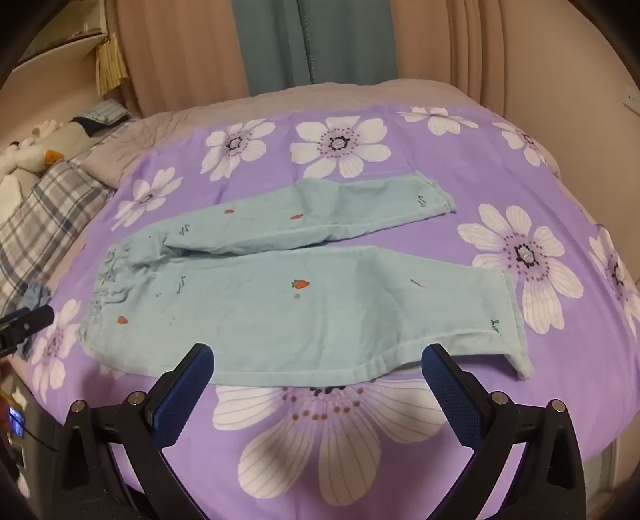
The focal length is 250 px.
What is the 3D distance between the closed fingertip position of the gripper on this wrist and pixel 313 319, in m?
0.13

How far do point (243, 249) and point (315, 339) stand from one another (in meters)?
0.17

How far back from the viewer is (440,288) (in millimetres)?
240

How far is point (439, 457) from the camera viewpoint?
149 mm

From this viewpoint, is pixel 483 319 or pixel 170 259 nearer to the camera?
pixel 483 319

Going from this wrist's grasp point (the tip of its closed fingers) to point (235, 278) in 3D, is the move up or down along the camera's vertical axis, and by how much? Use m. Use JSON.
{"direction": "up", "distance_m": 0.033}

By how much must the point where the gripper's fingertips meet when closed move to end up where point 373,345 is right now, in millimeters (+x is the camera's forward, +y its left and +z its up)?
(90, -49, -29)

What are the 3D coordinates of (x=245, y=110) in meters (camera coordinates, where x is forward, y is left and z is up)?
(0.863, 0.324, 0.716)

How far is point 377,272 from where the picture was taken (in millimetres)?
266

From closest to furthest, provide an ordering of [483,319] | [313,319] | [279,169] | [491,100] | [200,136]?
[483,319] → [313,319] → [279,169] → [200,136] → [491,100]

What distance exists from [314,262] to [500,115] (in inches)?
60.80

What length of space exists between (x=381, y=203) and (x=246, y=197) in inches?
10.33

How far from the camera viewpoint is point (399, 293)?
8.82 inches

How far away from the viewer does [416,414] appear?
0.590ft

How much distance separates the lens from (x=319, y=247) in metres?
0.33

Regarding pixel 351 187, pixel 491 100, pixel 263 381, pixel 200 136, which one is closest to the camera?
pixel 263 381

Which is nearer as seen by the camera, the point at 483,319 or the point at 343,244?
the point at 483,319

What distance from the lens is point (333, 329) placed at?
0.814 ft

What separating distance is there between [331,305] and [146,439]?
23.2 centimetres

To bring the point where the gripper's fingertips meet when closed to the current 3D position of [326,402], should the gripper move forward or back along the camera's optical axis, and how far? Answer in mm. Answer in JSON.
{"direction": "forward", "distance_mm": 71}

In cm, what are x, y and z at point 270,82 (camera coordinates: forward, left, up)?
(101.7, 26.9, 104.5)

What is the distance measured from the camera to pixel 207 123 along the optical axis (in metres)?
0.85

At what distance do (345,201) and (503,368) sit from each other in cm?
31.2

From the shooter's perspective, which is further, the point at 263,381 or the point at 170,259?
the point at 170,259

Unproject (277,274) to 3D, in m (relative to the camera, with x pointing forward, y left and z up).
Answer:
(0.309, 0.054, 0.001)

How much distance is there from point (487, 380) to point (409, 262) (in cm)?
16.0

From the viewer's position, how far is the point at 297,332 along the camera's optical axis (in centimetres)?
25.1
